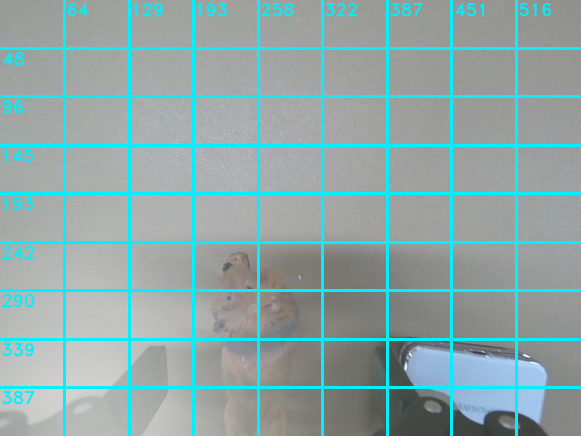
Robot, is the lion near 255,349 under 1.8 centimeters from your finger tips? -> no
